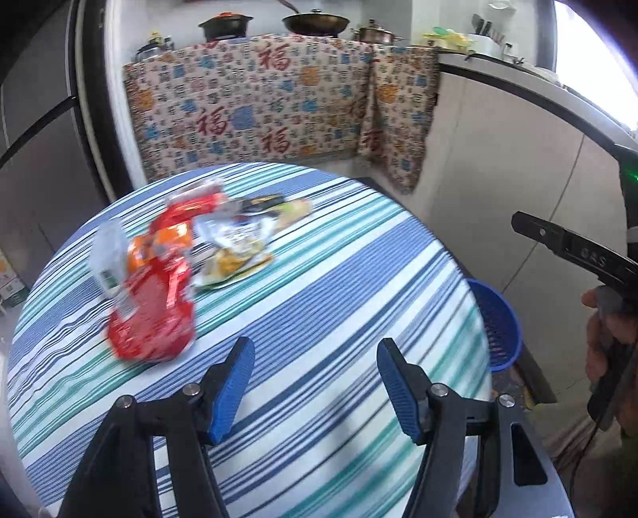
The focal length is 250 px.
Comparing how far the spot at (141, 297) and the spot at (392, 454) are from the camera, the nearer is the spot at (392, 454).
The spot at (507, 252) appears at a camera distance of 56.1 centimeters.
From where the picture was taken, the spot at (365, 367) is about 17.5 centimeters away.
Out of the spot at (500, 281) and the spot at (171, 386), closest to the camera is the spot at (171, 386).
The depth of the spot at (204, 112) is 66.1 centimeters.
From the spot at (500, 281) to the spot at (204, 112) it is 114.7 centimeters.
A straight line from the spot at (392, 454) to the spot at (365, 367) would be 7.2 centimeters long.
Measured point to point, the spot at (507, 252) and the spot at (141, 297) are 82.2 centimeters apart.
